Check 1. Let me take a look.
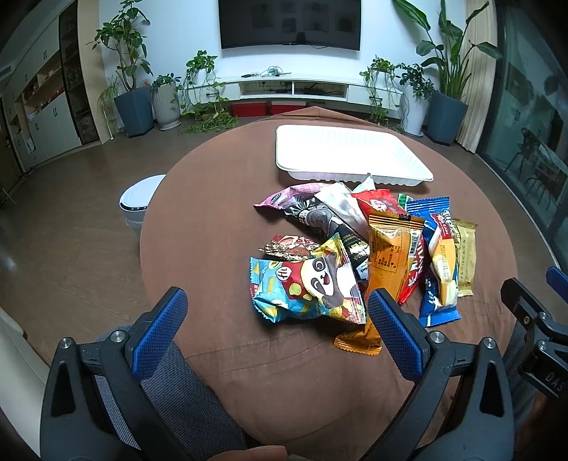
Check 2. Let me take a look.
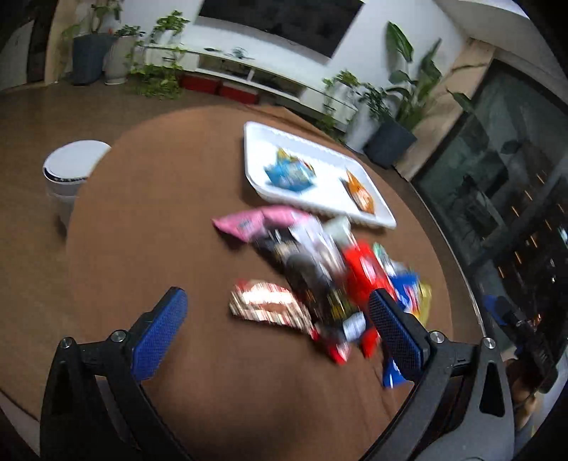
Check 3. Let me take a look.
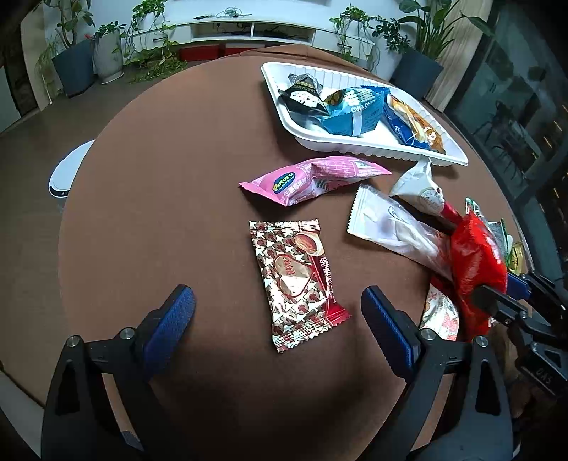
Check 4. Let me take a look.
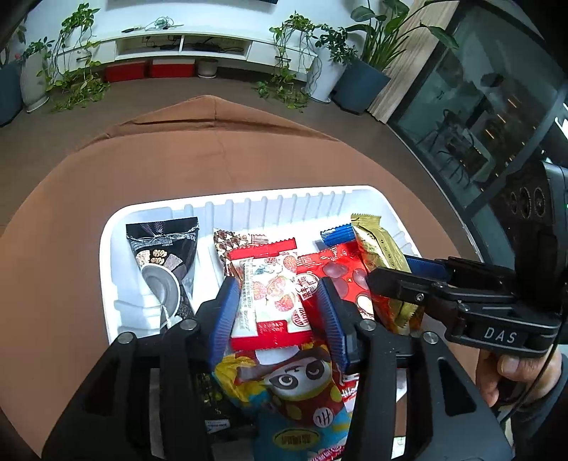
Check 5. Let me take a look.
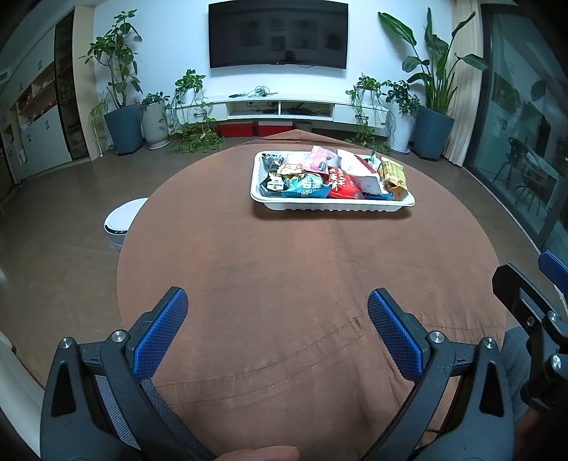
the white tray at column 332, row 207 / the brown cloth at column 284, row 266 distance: 0.124m
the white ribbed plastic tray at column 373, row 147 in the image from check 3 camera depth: 0.197m
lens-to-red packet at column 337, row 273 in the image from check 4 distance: 0.133m
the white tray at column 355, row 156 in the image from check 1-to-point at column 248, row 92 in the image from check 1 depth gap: 1.585m
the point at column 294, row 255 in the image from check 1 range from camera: 0.257m
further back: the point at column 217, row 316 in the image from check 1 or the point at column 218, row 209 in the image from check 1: The point at column 218, row 209 in the image from check 1
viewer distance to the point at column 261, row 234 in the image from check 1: 0.305m
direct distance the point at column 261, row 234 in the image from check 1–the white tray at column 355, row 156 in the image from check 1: 0.308m
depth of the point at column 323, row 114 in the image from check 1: 0.634m
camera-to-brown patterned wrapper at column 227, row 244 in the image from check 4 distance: 0.144m
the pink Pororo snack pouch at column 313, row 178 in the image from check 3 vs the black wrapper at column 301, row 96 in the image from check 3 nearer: The pink Pororo snack pouch
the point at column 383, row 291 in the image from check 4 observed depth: 0.117m
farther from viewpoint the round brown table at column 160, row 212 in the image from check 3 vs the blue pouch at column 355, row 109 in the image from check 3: The blue pouch
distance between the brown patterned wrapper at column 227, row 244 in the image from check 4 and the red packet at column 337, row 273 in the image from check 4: 0.074m
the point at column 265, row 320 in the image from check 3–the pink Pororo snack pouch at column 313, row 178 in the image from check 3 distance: 0.115m
